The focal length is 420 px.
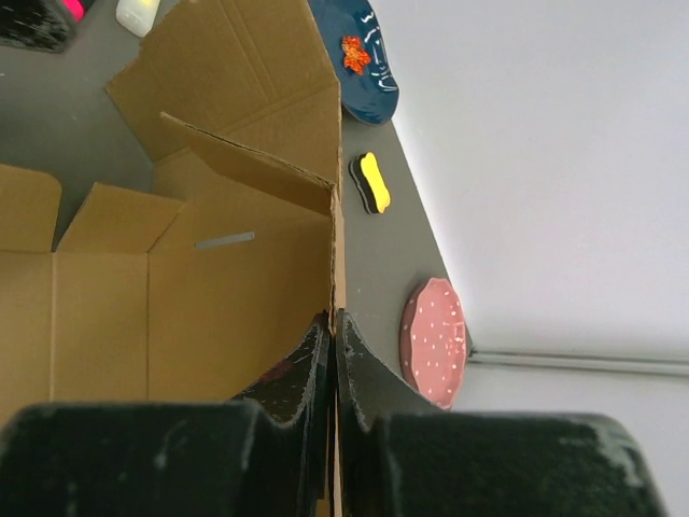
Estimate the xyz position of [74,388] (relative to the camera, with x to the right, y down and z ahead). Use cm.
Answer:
(-15.7, 7.3, 24.3)

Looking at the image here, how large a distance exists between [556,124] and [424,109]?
17.4 centimetres

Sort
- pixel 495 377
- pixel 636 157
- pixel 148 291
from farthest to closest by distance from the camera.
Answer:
pixel 495 377 > pixel 636 157 > pixel 148 291

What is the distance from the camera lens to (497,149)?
1.933 ft

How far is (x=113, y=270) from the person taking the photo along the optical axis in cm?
26.5

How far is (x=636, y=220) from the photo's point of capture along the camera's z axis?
563 mm

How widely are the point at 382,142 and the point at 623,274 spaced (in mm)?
405

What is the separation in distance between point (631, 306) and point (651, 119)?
294 mm

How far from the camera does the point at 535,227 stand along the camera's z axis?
63.6 cm

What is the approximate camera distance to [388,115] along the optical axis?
20.84 inches

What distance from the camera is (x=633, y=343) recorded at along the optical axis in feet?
2.229

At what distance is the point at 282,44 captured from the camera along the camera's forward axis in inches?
7.40

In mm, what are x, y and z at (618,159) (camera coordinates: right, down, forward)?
(347, -130, 529)

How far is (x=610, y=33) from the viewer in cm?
45.8

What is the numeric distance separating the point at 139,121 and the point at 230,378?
18.5 cm

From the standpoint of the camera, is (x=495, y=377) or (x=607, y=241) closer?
(x=607, y=241)

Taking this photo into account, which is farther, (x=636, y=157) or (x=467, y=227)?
(x=467, y=227)

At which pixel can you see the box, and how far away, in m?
[215,291], 0.231 m
